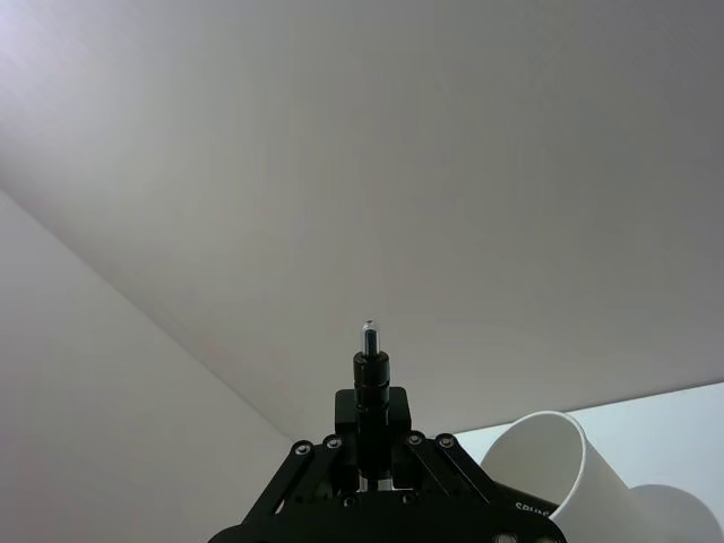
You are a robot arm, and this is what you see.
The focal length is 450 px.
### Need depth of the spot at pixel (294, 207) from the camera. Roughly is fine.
45cm

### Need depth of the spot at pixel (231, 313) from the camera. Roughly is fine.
66cm

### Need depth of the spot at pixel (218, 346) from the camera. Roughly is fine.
76cm

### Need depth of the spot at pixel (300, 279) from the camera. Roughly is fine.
53cm

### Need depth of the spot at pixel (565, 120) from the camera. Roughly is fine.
28cm

